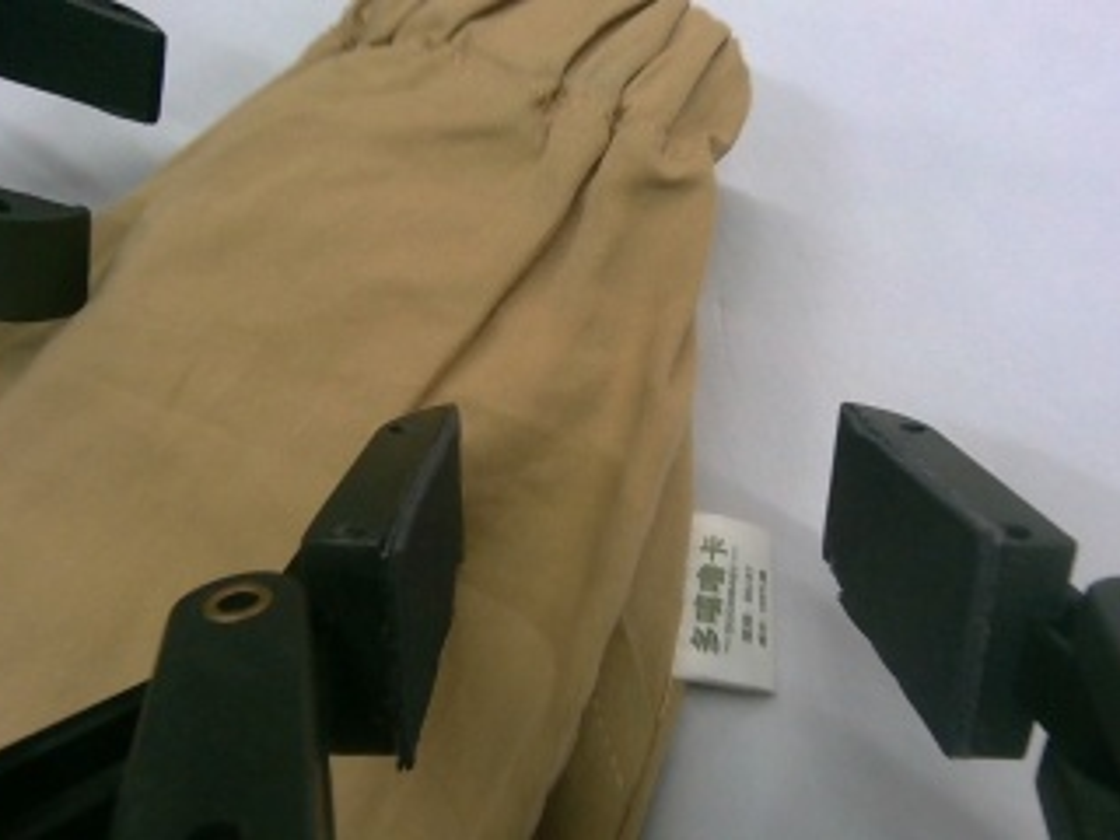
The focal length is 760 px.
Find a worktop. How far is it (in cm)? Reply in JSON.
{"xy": [1062, 211], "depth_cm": 14.7}
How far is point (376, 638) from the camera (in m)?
0.069
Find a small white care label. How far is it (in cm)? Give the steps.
Position in the image: (729, 600)
Endpoints: (726, 516), (726, 684)
Size in the image = 684 - 516 = 168 px
True size: about 2.6 cm
Distance from the camera = focal length * true size / size in the image = 760 * 2.6 / 168 = 11.8 cm
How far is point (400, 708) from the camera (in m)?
0.071
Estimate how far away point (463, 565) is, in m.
0.098
